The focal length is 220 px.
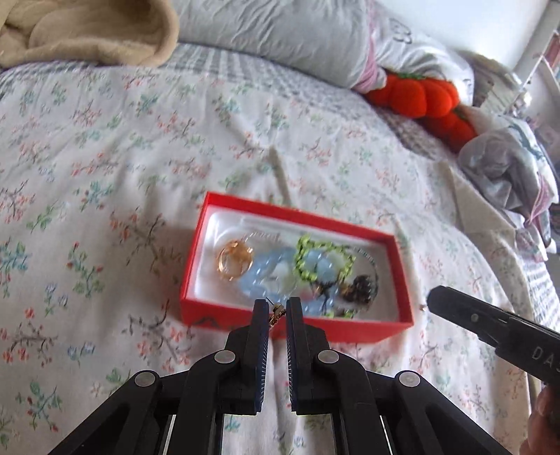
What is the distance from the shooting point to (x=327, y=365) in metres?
0.07

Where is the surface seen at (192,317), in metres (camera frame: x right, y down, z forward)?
(-0.063, 0.058, 0.169)

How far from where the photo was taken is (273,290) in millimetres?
190

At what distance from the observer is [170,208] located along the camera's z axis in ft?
0.78

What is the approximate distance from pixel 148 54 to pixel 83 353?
440 millimetres

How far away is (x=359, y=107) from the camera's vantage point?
1.901 ft

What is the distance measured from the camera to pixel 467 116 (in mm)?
656

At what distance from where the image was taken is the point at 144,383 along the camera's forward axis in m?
0.06

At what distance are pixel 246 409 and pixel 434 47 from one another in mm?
1126

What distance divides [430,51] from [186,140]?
919 millimetres

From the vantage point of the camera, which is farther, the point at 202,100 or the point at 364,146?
the point at 364,146

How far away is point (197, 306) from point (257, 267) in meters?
0.06

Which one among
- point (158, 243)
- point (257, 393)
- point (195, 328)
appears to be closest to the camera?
point (257, 393)

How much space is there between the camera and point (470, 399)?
21.1cm

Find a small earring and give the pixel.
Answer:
(275, 312)

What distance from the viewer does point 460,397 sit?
21.1cm

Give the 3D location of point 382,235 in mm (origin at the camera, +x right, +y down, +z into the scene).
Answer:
(98, 0, 235)

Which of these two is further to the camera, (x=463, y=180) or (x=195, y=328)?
(x=463, y=180)
